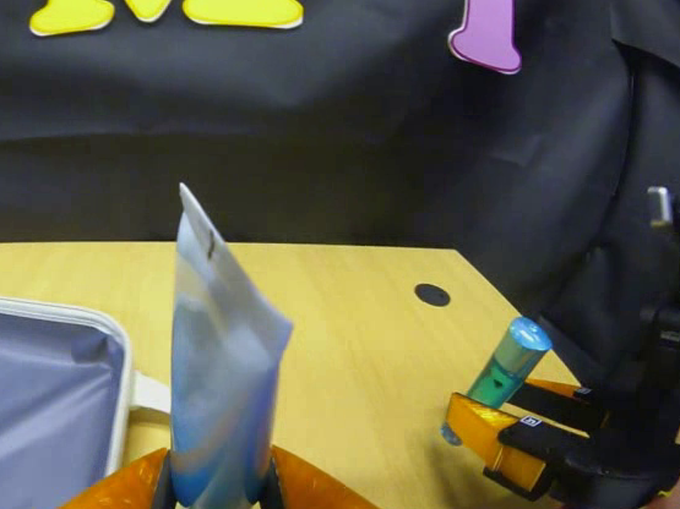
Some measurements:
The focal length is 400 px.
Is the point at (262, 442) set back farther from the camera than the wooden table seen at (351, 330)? no
